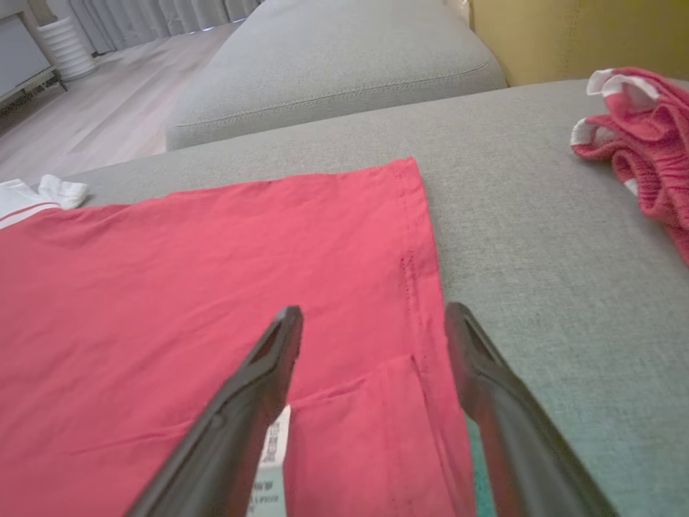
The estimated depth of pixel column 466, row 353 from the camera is 3 in.
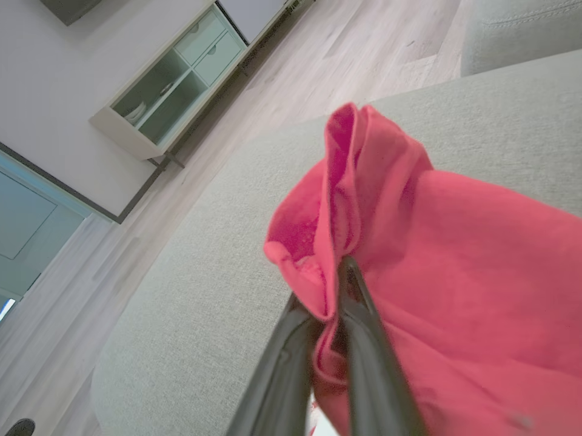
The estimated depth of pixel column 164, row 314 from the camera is 14 in.
